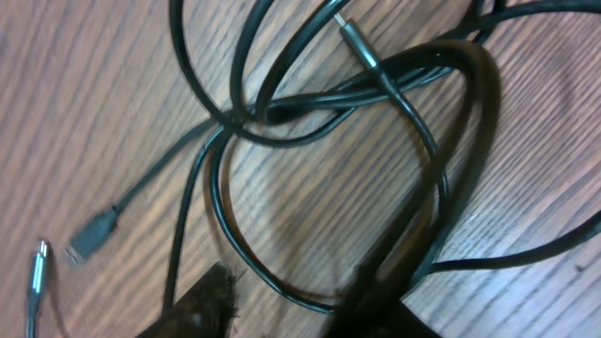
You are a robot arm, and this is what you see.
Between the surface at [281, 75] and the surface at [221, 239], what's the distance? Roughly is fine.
10 centimeters
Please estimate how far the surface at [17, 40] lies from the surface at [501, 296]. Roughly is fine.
30 centimeters
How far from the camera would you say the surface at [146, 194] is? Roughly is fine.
18 centimeters
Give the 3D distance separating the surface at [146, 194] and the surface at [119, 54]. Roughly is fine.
8 centimeters
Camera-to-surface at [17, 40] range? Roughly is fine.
17 centimeters
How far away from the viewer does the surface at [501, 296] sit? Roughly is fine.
16 centimeters
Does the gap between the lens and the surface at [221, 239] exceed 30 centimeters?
no
